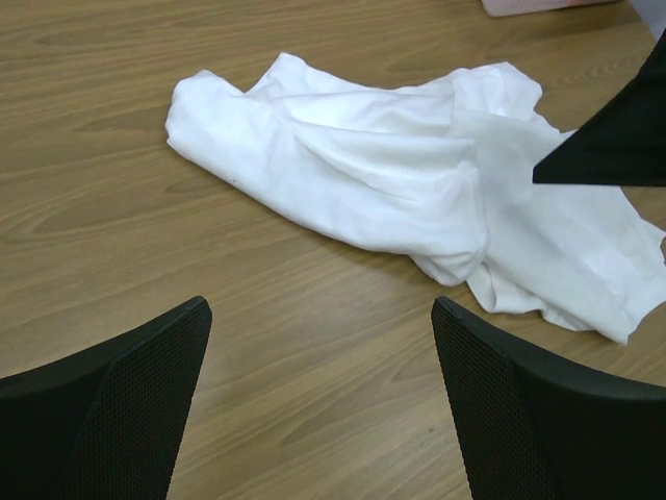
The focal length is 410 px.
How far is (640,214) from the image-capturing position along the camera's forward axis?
452 mm

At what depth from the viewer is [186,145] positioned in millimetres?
329

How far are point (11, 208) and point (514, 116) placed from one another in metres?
0.467

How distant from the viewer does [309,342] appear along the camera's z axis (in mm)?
318

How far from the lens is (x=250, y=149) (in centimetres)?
33.2

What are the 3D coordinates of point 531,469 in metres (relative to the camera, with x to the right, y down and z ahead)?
(0.037, 0.040, 0.076)

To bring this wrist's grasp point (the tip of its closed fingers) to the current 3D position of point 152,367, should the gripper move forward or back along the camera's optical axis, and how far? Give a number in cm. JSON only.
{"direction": "back", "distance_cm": 4.5}

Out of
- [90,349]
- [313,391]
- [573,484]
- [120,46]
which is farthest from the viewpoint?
[120,46]

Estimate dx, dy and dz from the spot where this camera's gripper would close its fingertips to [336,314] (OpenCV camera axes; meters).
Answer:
(0.007, 0.029, 0.181)

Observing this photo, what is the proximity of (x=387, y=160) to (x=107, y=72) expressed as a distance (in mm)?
255

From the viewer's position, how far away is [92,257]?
299mm

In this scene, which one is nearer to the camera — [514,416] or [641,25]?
[514,416]

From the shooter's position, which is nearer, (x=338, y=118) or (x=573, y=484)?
(x=573, y=484)

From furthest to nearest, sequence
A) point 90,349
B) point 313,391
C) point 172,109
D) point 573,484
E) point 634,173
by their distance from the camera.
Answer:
point 172,109, point 313,391, point 634,173, point 90,349, point 573,484

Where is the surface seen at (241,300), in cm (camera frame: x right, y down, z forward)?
(-7.3, 3.5, 31.5)

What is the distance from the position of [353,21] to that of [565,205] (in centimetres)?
29.9

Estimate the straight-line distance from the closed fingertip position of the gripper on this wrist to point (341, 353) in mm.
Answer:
182

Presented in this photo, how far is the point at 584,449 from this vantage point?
2.36 inches

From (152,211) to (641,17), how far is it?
28.03 inches

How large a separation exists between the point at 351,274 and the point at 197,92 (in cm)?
19.9

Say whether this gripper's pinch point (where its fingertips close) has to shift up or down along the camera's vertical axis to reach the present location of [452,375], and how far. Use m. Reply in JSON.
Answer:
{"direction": "down", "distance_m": 0.019}

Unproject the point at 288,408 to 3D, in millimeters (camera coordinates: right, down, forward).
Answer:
(-35, 113, 299)

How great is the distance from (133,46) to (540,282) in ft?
1.381

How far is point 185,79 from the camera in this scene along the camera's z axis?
1.118 feet

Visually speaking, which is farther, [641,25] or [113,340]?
[641,25]

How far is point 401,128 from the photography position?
1.197 ft

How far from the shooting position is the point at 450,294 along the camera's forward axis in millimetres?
361
